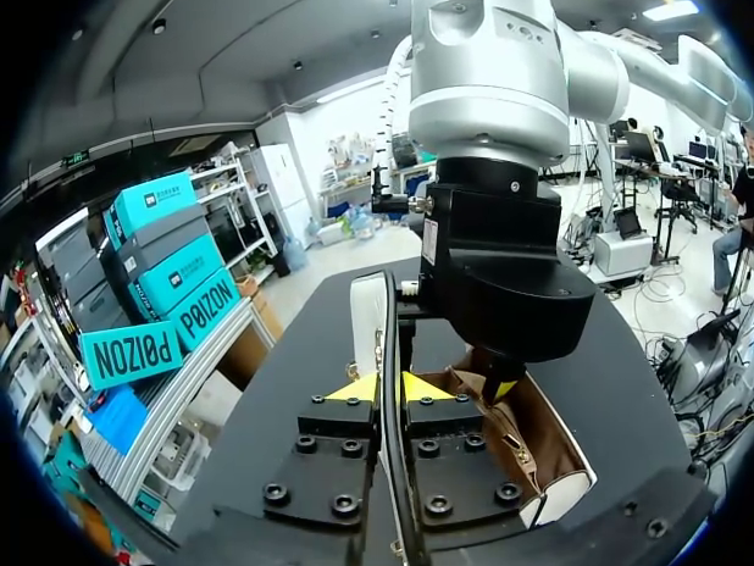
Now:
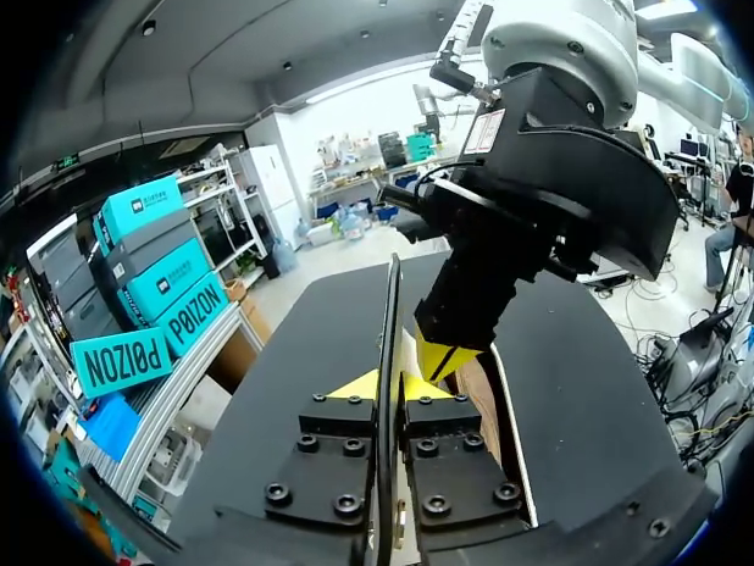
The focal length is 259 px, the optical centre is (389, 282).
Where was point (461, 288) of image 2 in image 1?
moved
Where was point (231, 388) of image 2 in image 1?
[241, 384]
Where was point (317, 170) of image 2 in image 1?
[328, 169]
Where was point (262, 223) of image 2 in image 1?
[273, 222]
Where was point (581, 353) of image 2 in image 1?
[591, 349]
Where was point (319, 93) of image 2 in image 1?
[329, 93]
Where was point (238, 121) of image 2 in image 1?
[249, 120]
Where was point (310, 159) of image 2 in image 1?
[321, 158]
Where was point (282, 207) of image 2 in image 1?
[293, 206]
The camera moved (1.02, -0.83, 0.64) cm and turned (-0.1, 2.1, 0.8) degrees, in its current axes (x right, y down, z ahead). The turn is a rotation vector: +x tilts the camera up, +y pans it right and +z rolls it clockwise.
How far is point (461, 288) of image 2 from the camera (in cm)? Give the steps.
Match in image 1: it moved, so can't triangulate
Depth by eye ≈ 14.0 cm
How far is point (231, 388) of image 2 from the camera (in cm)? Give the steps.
Match in image 1: (241, 384)
Lens distortion: too large to triangulate
Depth by eye ≈ 106.3 cm
